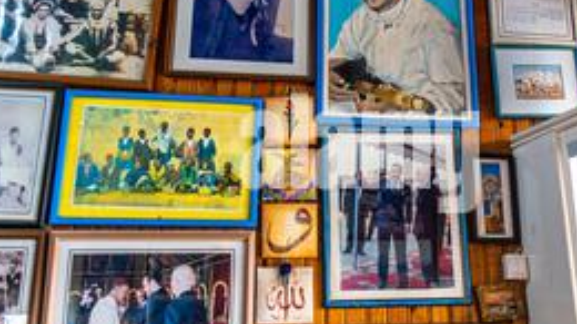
**Question:** i need the depth for the blue framed picture at pixel (158, 160)
a) 11.2 feet
b) 5.9 feet
**Answer:** b

**Question:** Compute the depth of the framed photograph at pixel (147, 314) in camera coordinates.
a) 5.6 feet
b) 11.2 feet
**Answer:** a

**Question:** Depth reading at the framed photo of man in white robe at pixel (396, 25)?
a) 3.6 feet
b) 6.6 feet
**Answer:** b

**Question:** What's the 3D distance the point at (194, 158) to the blue framed picture at pixel (158, 160)?
a) 0.1 feet
b) 0.3 feet
**Answer:** b

**Question:** depth of the point at (249, 234)
a) 5.9 feet
b) 2.8 feet
c) 1.9 feet
d) 4.0 feet
**Answer:** a

**Question:** How far does the camera sit from the point at (509, 74)?
a) 3.4 feet
b) 1.7 feet
c) 6.7 feet
**Answer:** c

**Question:** I want to know how far the point at (529, 143) is from the camera.
a) 1.7 feet
b) 3.3 feet
c) 6.2 feet
**Answer:** c

**Question:** In this picture, how far from the camera is the point at (194, 158)?
a) 2.0 feet
b) 6.0 feet
c) 3.4 feet
**Answer:** b

